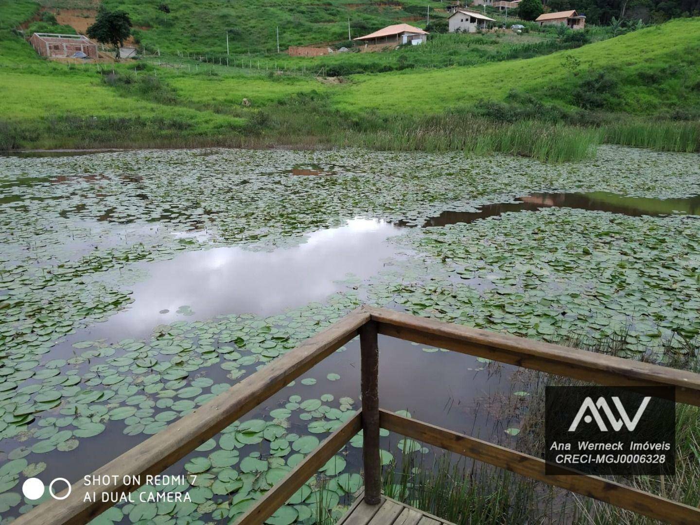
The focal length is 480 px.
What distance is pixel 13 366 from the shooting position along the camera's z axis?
3.52m

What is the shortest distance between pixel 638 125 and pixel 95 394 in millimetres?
18041

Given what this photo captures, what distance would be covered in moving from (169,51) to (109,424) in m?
48.6

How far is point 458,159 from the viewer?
42.7 feet

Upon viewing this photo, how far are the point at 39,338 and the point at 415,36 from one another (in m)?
48.0

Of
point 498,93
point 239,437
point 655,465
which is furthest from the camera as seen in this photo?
point 498,93

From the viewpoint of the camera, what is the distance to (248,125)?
18.2 m

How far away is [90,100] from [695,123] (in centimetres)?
2284

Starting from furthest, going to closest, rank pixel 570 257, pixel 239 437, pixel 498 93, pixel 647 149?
pixel 498 93
pixel 647 149
pixel 570 257
pixel 239 437

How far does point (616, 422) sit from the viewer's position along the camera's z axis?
101 inches

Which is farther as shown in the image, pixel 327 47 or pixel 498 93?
pixel 327 47

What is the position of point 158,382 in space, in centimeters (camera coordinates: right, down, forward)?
(-134, 84, 335)

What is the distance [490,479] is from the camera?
93.5 inches

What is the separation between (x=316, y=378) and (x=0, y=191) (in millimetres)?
9298

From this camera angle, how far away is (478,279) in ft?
16.8

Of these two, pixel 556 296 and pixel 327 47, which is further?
pixel 327 47

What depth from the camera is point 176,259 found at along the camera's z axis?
580 cm

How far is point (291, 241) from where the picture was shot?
6.48m

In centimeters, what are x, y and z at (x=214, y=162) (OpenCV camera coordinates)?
(-368, -271, 1296)

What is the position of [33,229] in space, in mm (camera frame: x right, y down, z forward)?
(-4536, -471, 6855)

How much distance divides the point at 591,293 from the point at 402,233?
2839 millimetres

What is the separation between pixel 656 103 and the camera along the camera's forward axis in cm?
2125

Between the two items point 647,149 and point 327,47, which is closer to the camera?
point 647,149
